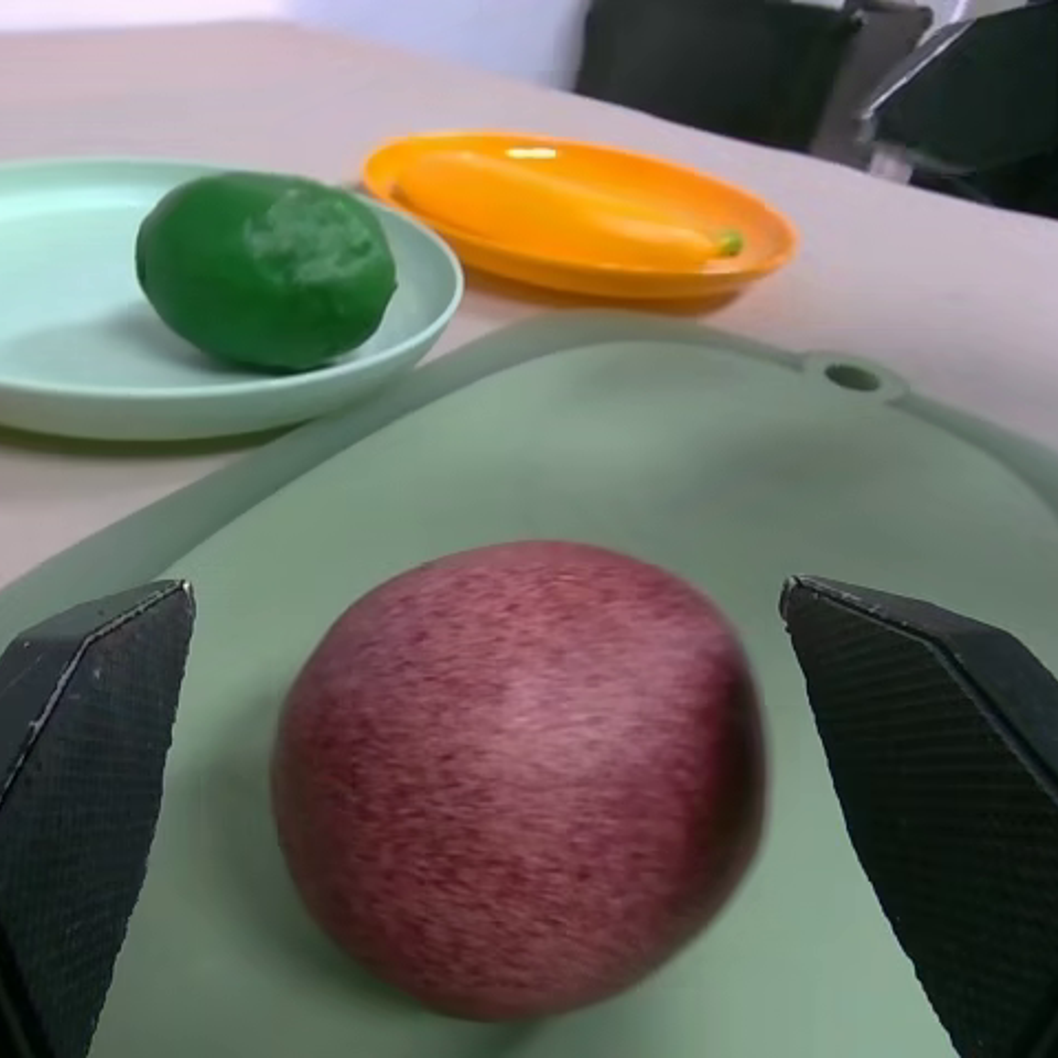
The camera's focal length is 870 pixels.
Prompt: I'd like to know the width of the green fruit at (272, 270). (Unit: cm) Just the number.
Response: 7

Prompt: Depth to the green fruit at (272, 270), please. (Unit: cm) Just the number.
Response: 23

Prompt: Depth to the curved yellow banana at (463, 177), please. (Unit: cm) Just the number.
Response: 39

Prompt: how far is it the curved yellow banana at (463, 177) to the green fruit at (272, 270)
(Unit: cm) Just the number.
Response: 19

